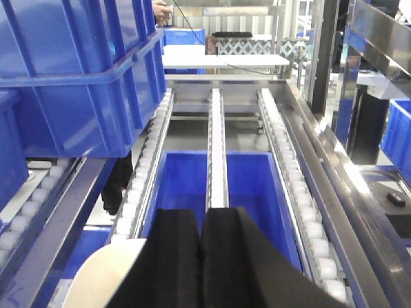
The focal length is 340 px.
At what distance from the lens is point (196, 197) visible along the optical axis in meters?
1.100

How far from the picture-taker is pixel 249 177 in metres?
1.070

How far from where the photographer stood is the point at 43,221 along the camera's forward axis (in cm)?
57.4

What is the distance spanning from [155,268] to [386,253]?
1.427 feet

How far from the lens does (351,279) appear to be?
428 millimetres

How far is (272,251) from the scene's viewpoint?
8.8 centimetres

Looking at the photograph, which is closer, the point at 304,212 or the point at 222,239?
the point at 222,239

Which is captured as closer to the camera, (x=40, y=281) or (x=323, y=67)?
(x=40, y=281)

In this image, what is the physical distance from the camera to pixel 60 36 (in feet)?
1.735

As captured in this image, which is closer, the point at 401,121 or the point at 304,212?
the point at 304,212

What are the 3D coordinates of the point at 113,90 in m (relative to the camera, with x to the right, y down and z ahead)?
(-0.159, -0.110, 0.585)

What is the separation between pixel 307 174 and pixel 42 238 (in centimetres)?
45.7

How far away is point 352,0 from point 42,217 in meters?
0.823

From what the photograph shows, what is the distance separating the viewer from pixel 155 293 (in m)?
0.075

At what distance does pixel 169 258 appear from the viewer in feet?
0.284

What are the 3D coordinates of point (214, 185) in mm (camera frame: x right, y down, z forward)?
(16, 57, 613)

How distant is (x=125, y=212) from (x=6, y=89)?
29.3 centimetres
